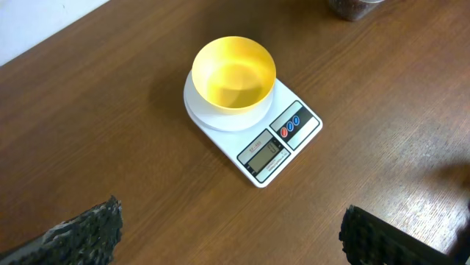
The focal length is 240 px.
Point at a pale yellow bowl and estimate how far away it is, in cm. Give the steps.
Position in the image: (233, 67)
Edges: (206, 45), (262, 101)
Size in pixels = √((262 − 206)² + (101 − 45)²) = 79 px
Actual size ≈ 11.7 cm
Depth = focal length × actual size ÷ size in pixels = 240 × 11.7 ÷ 79 = 35.5 cm
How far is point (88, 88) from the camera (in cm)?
42.5
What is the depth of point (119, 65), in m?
0.441
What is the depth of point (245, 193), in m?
0.368
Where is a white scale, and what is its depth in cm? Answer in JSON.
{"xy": [261, 136], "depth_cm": 37.5}
